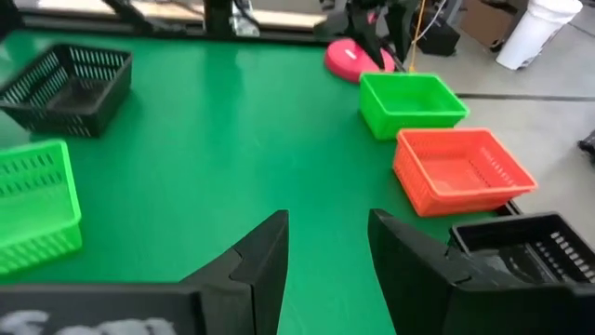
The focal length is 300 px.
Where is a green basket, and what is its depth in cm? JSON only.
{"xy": [407, 100], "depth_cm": 55.3}
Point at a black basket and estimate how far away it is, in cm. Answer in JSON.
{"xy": [62, 97], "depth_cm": 42.8}
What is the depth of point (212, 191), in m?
0.36
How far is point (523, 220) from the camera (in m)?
0.34
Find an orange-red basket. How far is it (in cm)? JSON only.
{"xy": [461, 175], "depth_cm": 44.7}
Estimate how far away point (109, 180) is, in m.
0.35
